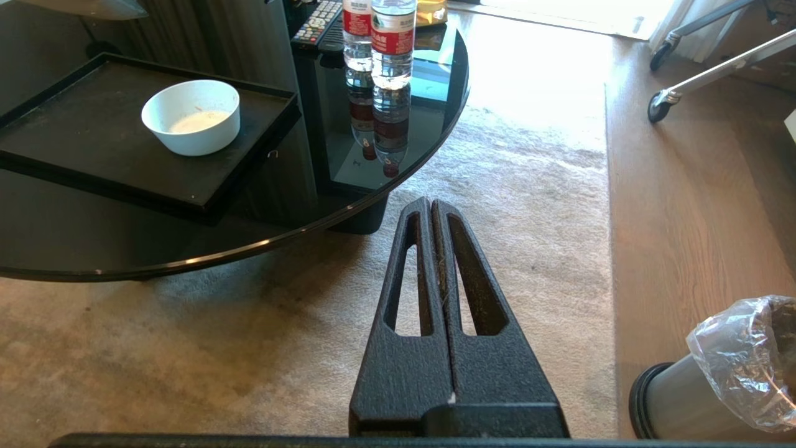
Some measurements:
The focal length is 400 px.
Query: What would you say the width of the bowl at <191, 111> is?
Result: 12.1 centimeters
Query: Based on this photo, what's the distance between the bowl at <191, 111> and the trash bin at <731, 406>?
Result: 81.7 centimeters
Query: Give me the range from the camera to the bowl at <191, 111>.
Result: 56.7 centimeters
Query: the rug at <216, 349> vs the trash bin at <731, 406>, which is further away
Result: the rug
